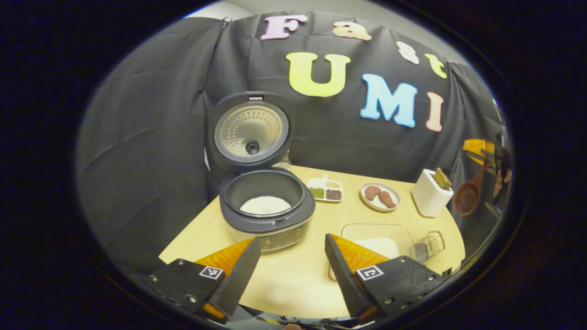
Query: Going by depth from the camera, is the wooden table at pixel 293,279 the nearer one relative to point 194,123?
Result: Yes.
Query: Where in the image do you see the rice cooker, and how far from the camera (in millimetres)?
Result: 263,215, 301 mm
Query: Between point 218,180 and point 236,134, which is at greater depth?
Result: Point 218,180.
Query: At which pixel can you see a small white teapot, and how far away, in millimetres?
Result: Not in this picture.
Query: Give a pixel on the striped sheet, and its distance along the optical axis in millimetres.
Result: No striped sheet in view.
